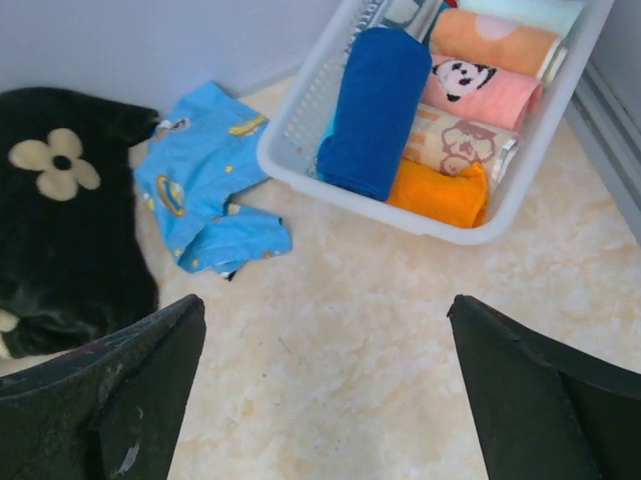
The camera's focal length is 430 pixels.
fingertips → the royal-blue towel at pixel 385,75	325 mm.
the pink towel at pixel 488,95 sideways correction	Right: 149 mm.
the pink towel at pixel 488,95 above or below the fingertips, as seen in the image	Above.
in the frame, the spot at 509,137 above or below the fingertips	Above.
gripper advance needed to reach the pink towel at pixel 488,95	307 mm.
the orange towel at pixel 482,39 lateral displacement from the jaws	Right: 140 mm.
